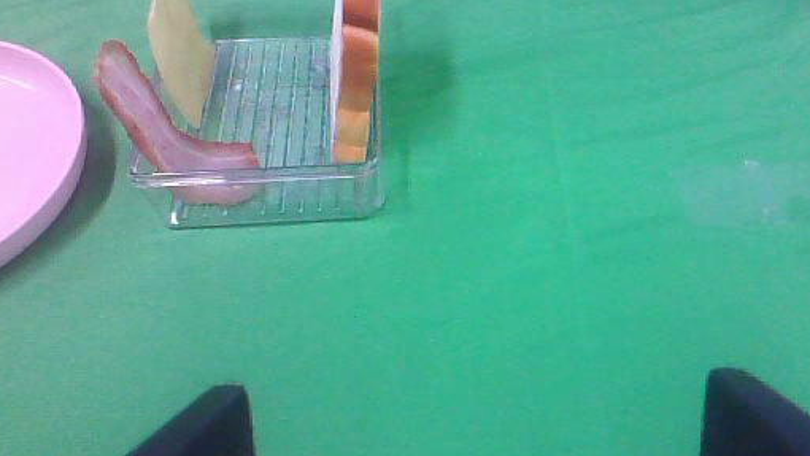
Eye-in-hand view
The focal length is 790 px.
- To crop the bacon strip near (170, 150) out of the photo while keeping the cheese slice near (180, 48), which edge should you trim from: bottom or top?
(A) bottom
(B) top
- (A)
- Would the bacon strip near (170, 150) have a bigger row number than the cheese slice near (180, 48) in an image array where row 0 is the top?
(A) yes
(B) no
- (A)
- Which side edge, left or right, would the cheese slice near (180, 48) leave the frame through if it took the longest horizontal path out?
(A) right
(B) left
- (A)
